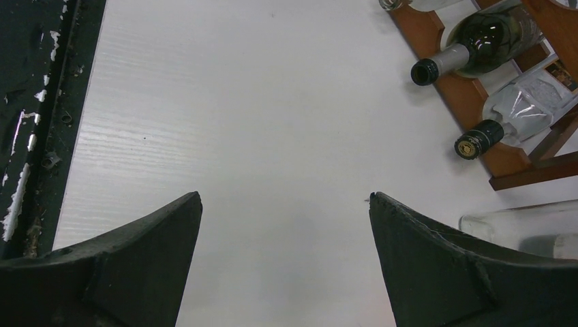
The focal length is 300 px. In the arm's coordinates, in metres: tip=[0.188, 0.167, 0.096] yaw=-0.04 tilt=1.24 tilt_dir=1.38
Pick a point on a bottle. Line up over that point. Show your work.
Bottle: pixel (498, 32)
Where the gripper would land: (237, 220)
Offset right in the image ≈ 0.271 m
Offset up in the image ≈ 0.219 m
Image right, in the arm's axes = (cos(yaw), sin(yaw)) = (cos(-0.04), sin(-0.04)) = (0.999, -0.040)
Image up, in the arm's axes = (-sin(yaw), cos(yaw)) = (0.040, 0.999)
Move = offset right * image right + offset up * image up = 0.271 * (0.999, -0.040) + 0.219 * (0.040, 0.999) = (0.279, 0.208) m
New position = tip + move = (0.188, 0.167) + (0.279, 0.208) = (0.467, 0.375) m
Distance to move = sqrt(0.279^2 + 0.208^2) = 0.348 m
Lined up to begin with (within 0.02 m)? 0.348 >= 0.02, so no
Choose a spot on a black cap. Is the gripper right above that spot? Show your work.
Black cap: pixel (484, 135)
Where the gripper would land: (237, 220)
Offset right in the image ≈ 0.246 m
Offset up in the image ≈ 0.096 m
Image right, in the arm's axes = (cos(yaw), sin(yaw)) = (cos(-0.04), sin(-0.04)) = (0.999, -0.040)
Image up, in the arm's axes = (-sin(yaw), cos(yaw)) = (0.040, 0.999)
Move = offset right * image right + offset up * image up = 0.246 * (0.999, -0.040) + 0.096 * (0.040, 0.999) = (0.250, 0.086) m
New position = tip + move = (0.188, 0.167) + (0.250, 0.086) = (0.438, 0.253) m
Distance to move = sqrt(0.250^2 + 0.086^2) = 0.264 m
Lined up (within 0.02 m)? 0.264 >= 0.02, so no
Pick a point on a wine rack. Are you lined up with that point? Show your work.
Wine rack: pixel (516, 168)
Where the gripper would land: (237, 220)
Offset right in the image ≈ 0.314 m
Offset up in the image ≈ 0.072 m
Image right, in the arm's axes = (cos(yaw), sin(yaw)) = (cos(-0.04), sin(-0.04)) = (0.999, -0.040)
Image up, in the arm's axes = (-sin(yaw), cos(yaw)) = (0.040, 0.999)
Move = offset right * image right + offset up * image up = 0.314 * (0.999, -0.040) + 0.072 * (0.040, 0.999) = (0.317, 0.059) m
New position = tip + move = (0.188, 0.167) + (0.317, 0.059) = (0.505, 0.226) m
Distance to move = sqrt(0.317^2 + 0.059^2) = 0.322 m
Lined up (within 0.02 m)? 0.322 >= 0.02, so no
